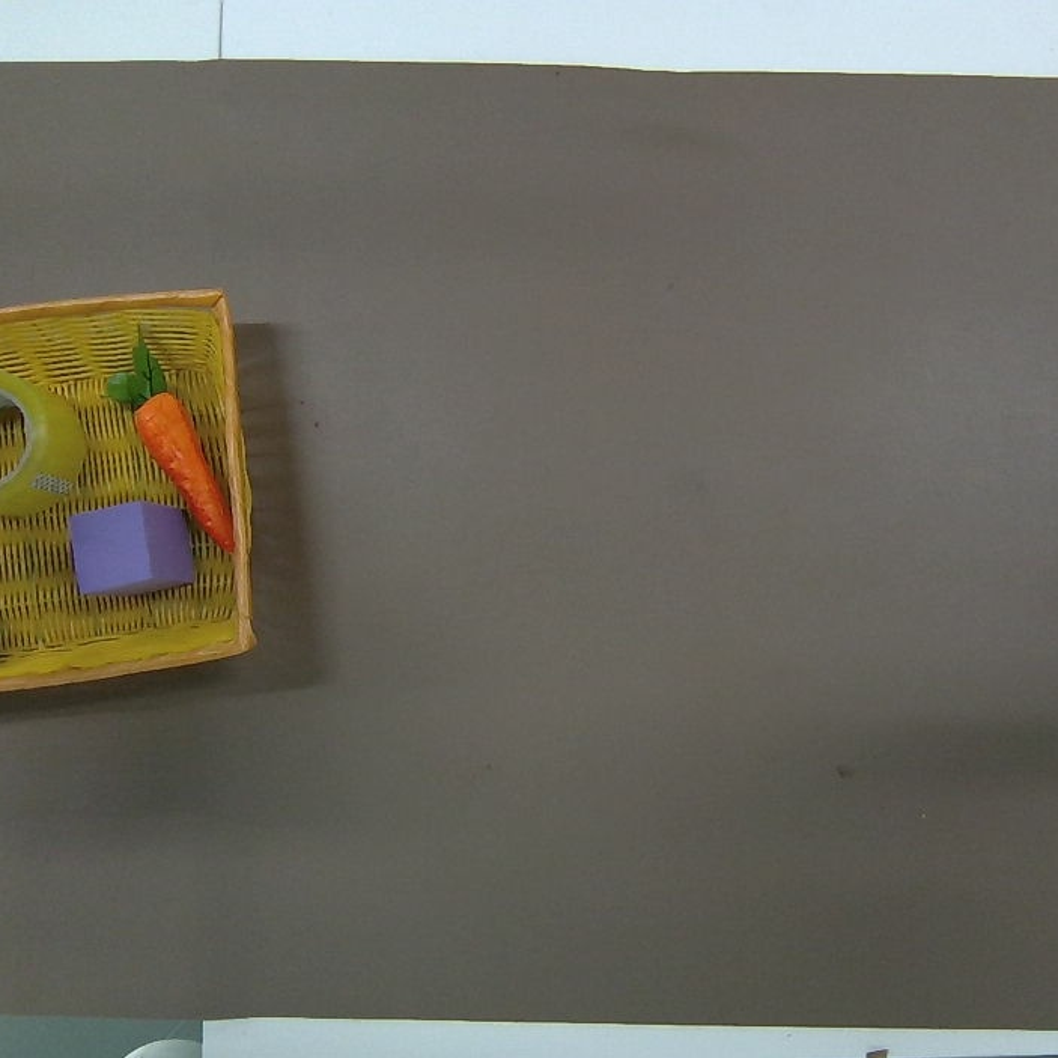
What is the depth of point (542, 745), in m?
0.840
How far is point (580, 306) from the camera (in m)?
0.875
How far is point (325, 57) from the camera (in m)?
0.888
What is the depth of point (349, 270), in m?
0.875
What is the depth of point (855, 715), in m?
0.843
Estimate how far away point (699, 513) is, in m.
0.852
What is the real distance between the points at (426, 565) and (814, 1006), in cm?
47.2
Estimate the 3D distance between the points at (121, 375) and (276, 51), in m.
0.309
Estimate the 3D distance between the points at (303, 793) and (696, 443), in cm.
43.0
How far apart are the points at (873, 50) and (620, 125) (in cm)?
23.0
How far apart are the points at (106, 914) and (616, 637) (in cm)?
45.8
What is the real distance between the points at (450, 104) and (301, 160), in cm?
13.6
